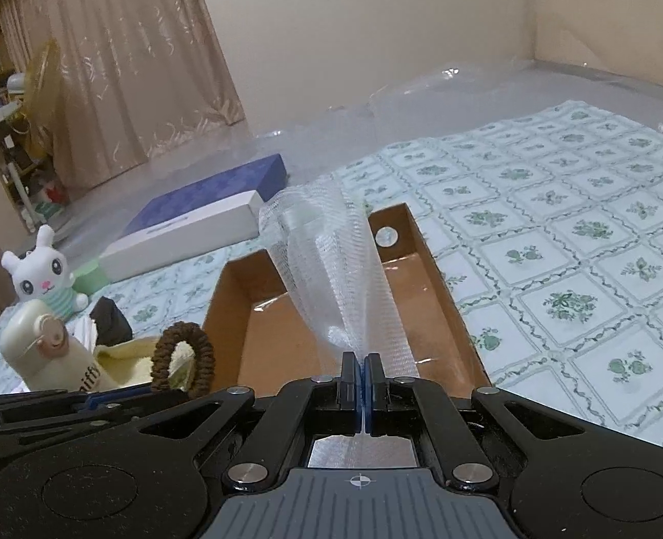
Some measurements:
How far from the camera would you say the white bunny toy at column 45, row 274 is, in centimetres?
Roughly 56.5 centimetres from the viewpoint.
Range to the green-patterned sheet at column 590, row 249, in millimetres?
345 millimetres.
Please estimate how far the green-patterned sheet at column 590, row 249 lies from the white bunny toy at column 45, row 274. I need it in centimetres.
Around 84.1 centimetres, point to point.
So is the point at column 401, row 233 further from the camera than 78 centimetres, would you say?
No.
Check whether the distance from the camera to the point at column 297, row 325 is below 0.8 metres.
Yes.
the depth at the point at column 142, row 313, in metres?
Maybe 0.544 metres.
